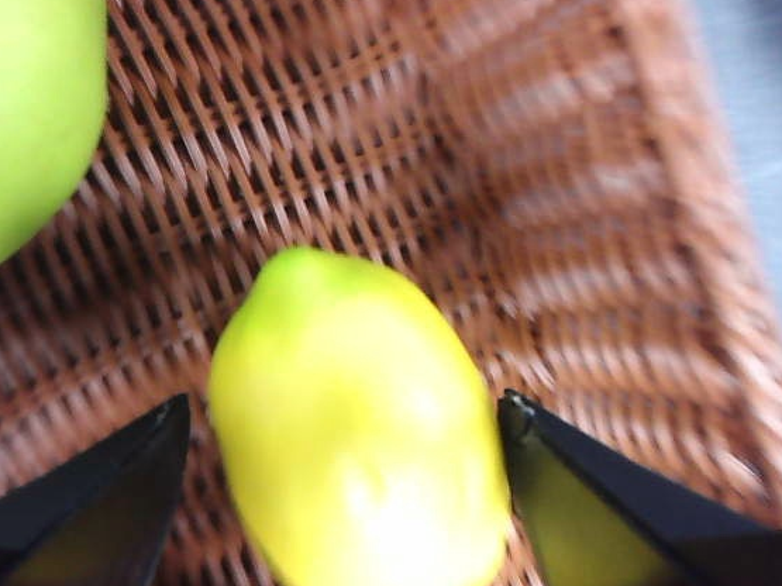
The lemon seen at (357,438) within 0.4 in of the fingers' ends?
no
